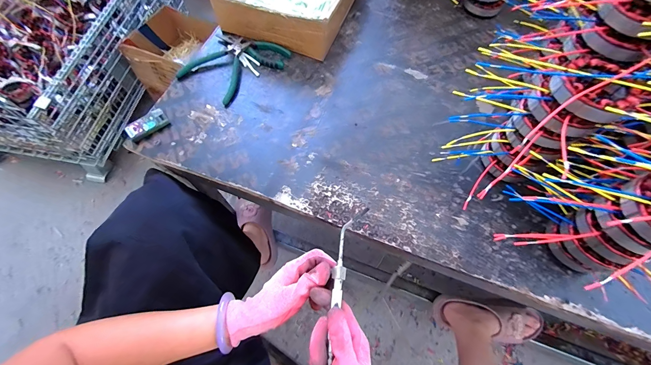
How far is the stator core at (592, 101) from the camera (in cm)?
33.4
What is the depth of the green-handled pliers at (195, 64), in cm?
55.0
